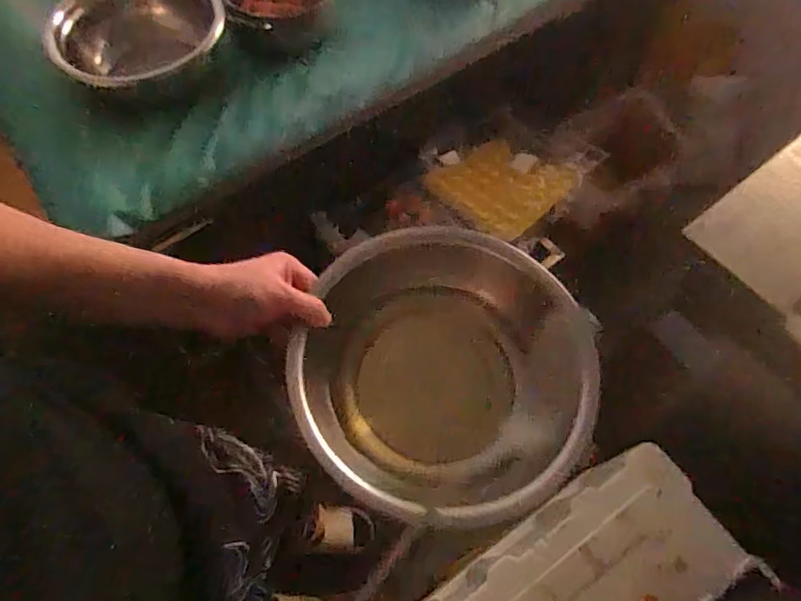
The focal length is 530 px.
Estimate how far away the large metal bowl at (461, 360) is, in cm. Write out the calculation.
Edges: (285, 378), (601, 378)
Actual size ≈ 30.8 cm
Size in the image = 601 − 285 = 316 px
Depth = focal length × actual size / size in the image = 530 × 30.8 / 316 = 51.7 cm
